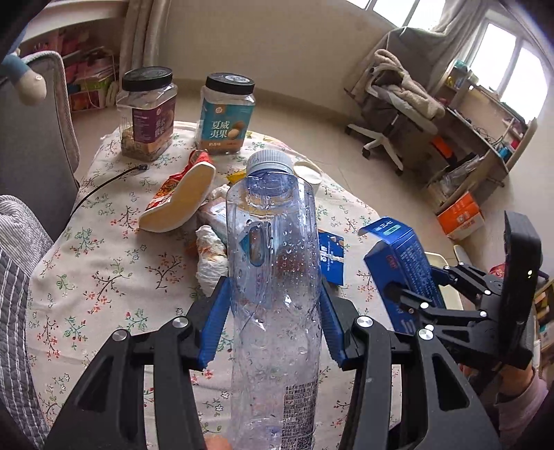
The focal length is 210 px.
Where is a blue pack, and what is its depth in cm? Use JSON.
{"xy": [397, 258], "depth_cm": 17.0}
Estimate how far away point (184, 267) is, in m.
0.26
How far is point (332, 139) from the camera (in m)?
1.32
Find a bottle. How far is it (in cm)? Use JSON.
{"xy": [272, 228], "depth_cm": 10.6}
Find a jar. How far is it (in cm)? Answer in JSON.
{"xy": [228, 100], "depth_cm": 31.9}
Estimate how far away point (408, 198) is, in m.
1.20
